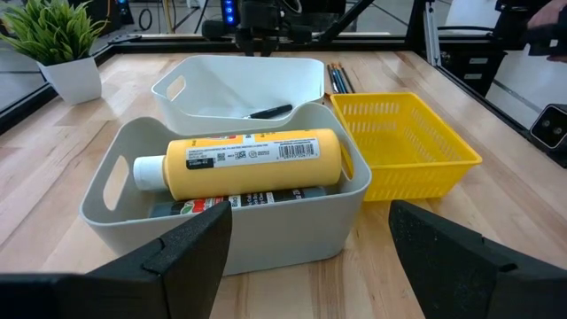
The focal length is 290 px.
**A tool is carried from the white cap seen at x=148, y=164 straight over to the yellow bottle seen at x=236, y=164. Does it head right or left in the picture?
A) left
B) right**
B)

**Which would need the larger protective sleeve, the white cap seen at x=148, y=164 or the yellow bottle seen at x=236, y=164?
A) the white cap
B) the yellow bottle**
B)

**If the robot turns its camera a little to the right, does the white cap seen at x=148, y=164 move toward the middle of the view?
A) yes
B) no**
B)

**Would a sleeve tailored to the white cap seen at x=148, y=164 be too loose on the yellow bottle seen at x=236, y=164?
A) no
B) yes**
A)

